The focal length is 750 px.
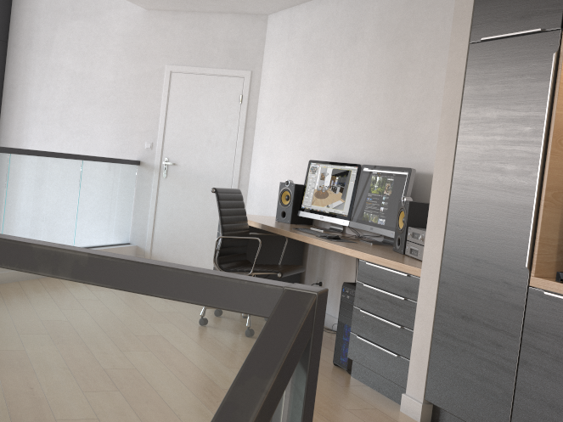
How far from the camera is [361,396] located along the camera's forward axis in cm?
411

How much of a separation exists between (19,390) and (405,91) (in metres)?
4.29

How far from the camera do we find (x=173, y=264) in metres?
1.20

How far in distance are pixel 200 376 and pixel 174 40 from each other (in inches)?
278

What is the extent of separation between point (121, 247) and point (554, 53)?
216 inches

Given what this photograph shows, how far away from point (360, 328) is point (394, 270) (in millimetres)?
474

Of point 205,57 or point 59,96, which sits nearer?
point 205,57

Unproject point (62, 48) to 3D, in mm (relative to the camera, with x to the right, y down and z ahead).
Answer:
(-2428, -1798, 8328)

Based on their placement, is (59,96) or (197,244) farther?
(59,96)

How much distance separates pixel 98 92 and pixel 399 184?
14.5 ft

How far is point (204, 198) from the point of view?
7.76 meters

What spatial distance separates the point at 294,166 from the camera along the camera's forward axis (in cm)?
669

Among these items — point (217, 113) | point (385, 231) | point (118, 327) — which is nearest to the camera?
point (118, 327)

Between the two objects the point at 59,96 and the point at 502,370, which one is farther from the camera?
the point at 59,96

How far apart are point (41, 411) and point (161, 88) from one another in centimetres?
689

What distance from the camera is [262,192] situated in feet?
23.8

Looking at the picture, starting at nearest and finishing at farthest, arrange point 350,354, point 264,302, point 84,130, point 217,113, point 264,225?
point 264,302 < point 350,354 < point 264,225 < point 217,113 < point 84,130

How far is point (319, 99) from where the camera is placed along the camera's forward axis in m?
6.36

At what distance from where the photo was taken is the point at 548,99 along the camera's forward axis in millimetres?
3169

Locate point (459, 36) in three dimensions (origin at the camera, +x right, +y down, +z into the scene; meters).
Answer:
(0.89, -0.87, 3.76)

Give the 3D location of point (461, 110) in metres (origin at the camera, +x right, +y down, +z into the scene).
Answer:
(0.89, -0.49, 3.70)

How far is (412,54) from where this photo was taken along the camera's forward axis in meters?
5.18

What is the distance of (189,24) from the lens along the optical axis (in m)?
7.80
